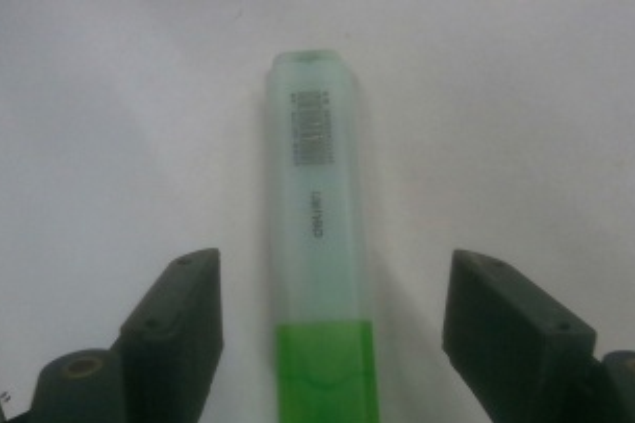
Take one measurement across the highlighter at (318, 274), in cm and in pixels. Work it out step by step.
Physical size ≈ 2.4 cm
Edge pixels: (271, 277), (365, 272)
Size in pixels = √((365 - 271)² + (277 - 272)²) = 94 px
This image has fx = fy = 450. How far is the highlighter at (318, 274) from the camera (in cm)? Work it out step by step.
Depth = focal length · physical size / size in pixels = 450 · 2.4 / 94 = 11.5 cm
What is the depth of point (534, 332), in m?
0.069
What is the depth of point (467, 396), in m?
0.118
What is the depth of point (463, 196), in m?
0.132
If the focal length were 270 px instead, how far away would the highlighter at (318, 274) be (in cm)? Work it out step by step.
Depth = focal length · physical size / size in pixels = 270 · 2.4 / 94 = 6.9 cm
